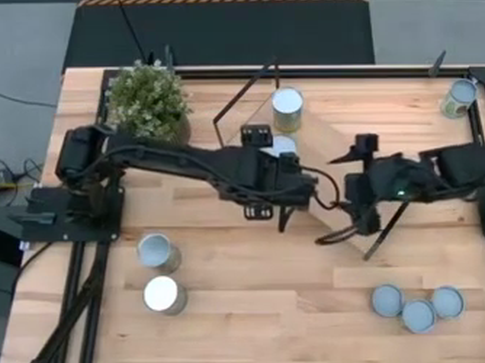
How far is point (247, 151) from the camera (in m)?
0.701
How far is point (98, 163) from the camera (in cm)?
65.7
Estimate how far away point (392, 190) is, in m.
0.694
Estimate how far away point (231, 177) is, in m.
0.680
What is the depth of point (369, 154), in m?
0.833
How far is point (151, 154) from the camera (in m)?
0.664
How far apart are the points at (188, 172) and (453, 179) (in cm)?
40.3
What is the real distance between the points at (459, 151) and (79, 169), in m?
0.576
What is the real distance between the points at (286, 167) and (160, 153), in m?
0.245
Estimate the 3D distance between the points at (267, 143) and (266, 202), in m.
0.155
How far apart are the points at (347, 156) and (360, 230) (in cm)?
13.5
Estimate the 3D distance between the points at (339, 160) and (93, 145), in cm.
42.4
